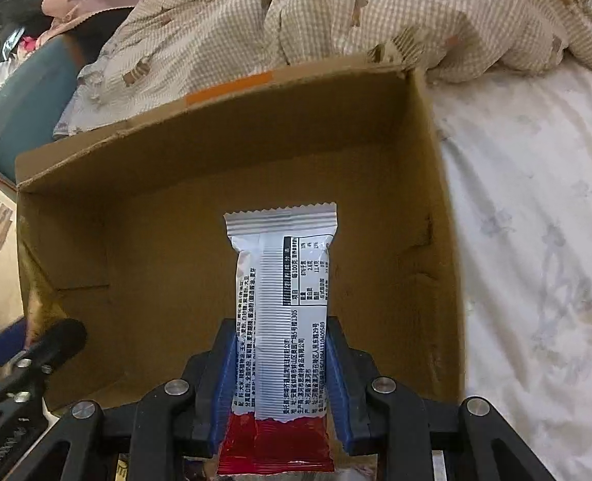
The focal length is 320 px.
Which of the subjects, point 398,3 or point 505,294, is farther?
point 398,3

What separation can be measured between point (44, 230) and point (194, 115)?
0.558 feet

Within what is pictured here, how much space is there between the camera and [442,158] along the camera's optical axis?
0.390 feet

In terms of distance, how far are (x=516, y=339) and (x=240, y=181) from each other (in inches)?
9.44

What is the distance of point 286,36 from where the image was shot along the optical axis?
33.2cm

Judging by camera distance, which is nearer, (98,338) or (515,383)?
(515,383)

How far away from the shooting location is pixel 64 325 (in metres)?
0.138

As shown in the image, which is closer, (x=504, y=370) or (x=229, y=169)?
(x=504, y=370)

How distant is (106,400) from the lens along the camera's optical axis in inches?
7.96

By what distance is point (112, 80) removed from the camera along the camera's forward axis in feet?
1.573

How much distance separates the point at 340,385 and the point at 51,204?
258 mm

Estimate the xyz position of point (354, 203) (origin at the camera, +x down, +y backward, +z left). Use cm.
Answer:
(-2.6, -22.0, -4.2)

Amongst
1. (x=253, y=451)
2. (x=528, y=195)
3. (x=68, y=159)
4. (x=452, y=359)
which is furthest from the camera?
(x=528, y=195)

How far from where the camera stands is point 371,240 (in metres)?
0.217

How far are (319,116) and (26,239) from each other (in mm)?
228

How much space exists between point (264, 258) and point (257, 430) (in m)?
0.062

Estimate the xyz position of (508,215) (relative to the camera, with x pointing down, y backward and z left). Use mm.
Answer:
(-22, -221, -178)

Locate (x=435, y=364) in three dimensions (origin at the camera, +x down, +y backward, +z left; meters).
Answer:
(0.071, -0.162, -0.082)

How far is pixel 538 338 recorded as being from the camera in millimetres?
173

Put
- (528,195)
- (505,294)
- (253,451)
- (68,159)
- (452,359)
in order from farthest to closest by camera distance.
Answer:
(528,195) > (505,294) > (68,159) > (452,359) > (253,451)

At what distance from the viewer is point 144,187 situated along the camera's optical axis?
0.791ft

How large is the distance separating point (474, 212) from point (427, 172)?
12.9cm

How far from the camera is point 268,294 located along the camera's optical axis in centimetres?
11.0
